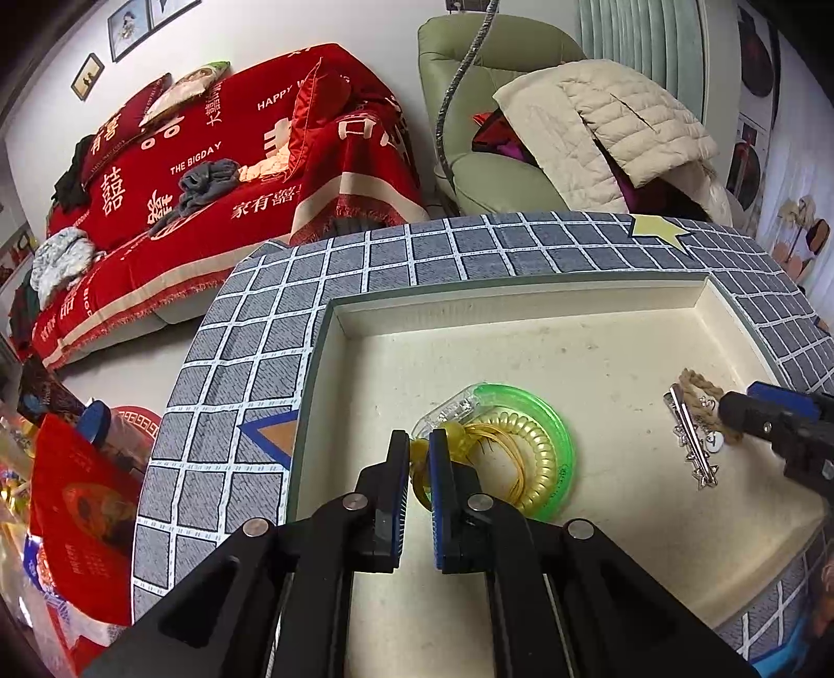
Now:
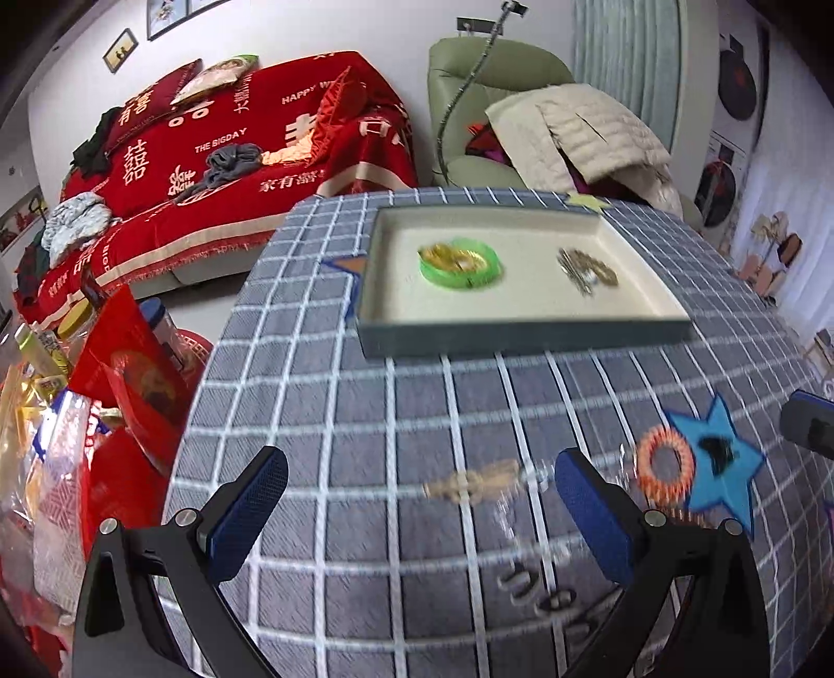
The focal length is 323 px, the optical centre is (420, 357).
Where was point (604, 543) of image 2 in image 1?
on the gripper
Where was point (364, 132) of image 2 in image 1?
[343, 134]
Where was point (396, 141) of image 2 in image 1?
[386, 142]
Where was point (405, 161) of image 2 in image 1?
[401, 165]
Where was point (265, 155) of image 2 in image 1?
[242, 170]
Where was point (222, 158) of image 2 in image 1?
[193, 180]
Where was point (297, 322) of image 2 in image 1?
hidden
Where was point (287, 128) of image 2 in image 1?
[265, 136]
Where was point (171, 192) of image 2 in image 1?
[150, 220]
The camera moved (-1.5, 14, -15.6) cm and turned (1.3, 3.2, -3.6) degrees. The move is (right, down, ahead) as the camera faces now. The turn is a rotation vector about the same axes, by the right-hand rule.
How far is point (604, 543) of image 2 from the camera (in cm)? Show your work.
Match in image 1: it moves with the camera, so can't triangulate
Depth by eye ≈ 6.7 cm
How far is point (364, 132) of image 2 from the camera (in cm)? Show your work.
Match in image 1: (343, 134)
Lens distortion: too large to triangulate
Depth by eye ≈ 75.2 cm
